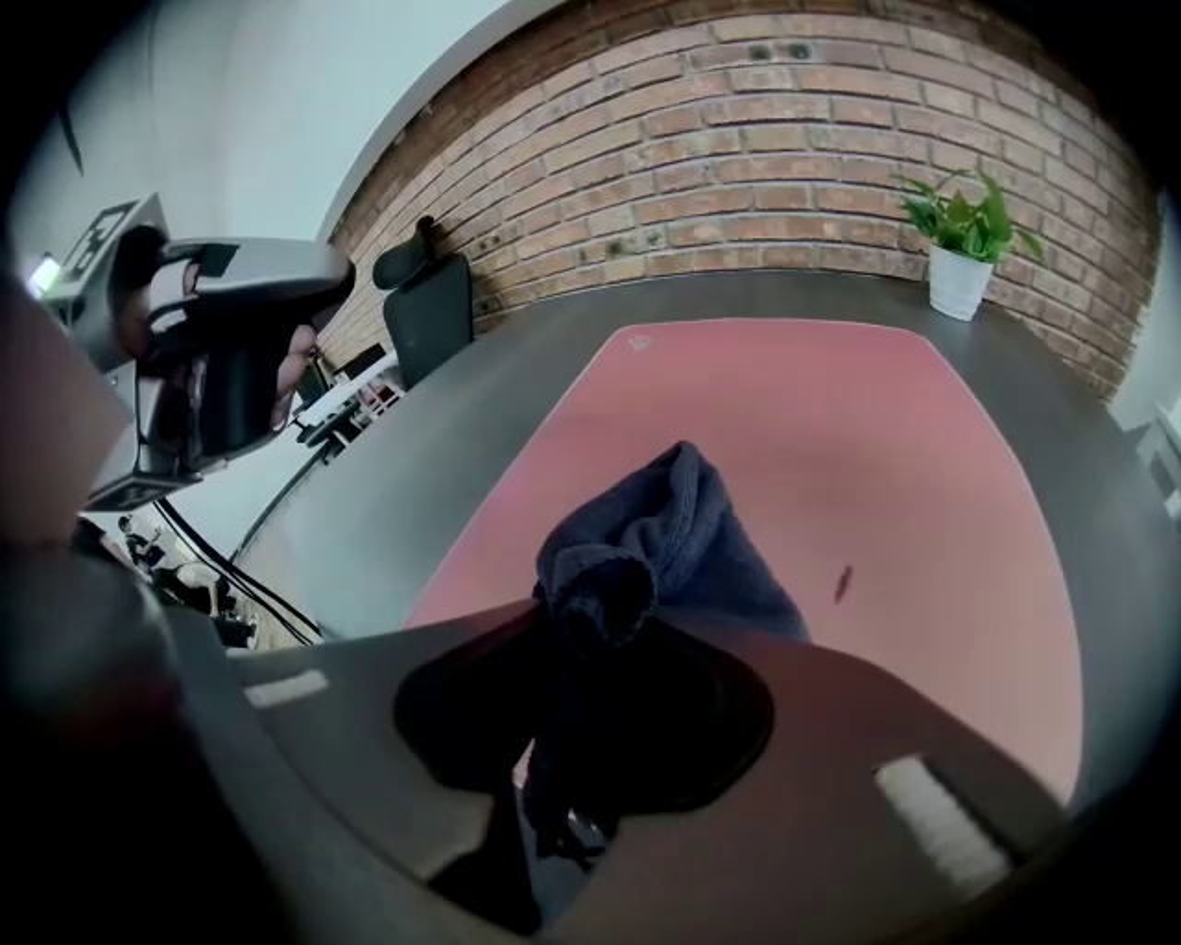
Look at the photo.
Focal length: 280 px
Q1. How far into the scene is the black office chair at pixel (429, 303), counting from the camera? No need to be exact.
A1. 0.75 m.

